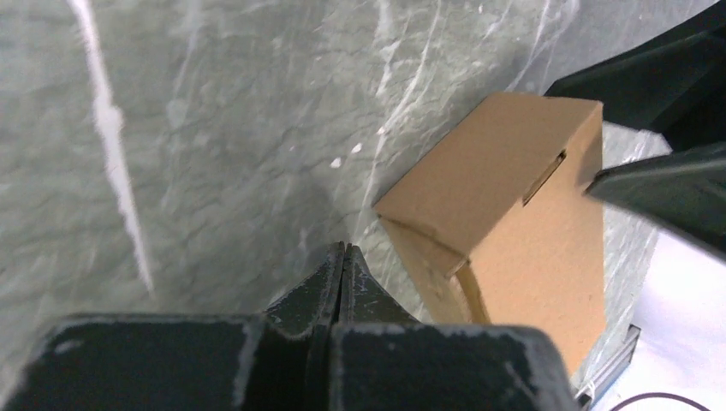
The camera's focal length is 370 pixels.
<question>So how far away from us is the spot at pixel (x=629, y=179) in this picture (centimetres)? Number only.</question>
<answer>14.1</answer>
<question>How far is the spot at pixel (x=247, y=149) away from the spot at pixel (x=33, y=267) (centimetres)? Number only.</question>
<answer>6.3</answer>
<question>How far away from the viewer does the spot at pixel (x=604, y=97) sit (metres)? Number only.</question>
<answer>0.187</answer>
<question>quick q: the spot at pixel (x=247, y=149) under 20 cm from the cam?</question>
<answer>Yes</answer>
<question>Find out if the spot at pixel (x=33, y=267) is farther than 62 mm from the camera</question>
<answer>Yes</answer>
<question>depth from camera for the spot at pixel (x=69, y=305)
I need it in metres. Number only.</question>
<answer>0.101</answer>
